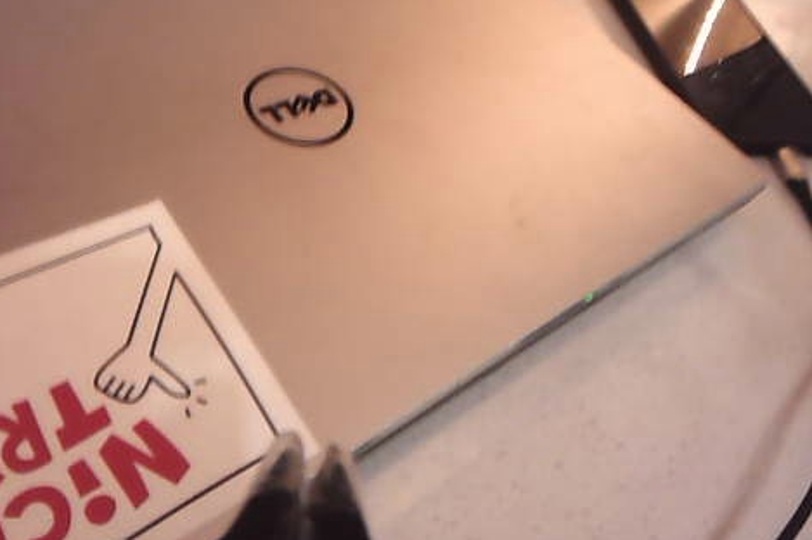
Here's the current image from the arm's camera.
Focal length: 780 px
[request] For the closed silver-grey laptop at column 251, row 144, what's the left/right correction for the gripper?
[reply] Left: 3.8 centimetres.
[request] How far does the TCP still need to travel forward to reach the level of the closed silver-grey laptop at column 251, row 144?
[reply] 17.1 centimetres.
